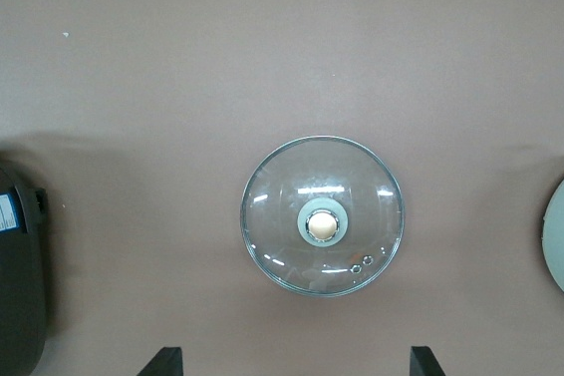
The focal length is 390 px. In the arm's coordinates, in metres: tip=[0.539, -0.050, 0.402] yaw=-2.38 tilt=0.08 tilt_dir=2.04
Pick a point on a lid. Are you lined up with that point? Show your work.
Lid: at (322, 204)
Where the gripper would land: (320, 213)
Gap right in the image ≈ 0.003 m
Gap up in the image ≈ 0.007 m
Image right, in the arm's axes = (cos(yaw), sin(yaw)) = (cos(-2.38), sin(-2.38)) = (-0.724, -0.690)
Image up, in the arm's axes = (-sin(yaw), cos(yaw)) = (0.690, -0.724)
Move = gap right · image right + gap up · image up = 0.003 · (-0.724, -0.690) + 0.007 · (0.690, -0.724) = (0.003, -0.007) m
Target = tip + move = (0.539, -0.050) + (0.003, -0.007) = (0.542, -0.057) m
Length of the move = √(0.003² + (-0.007)²) = 0.008 m
Lined up (within 0.02 m)? 0.008 < 0.02, so yes
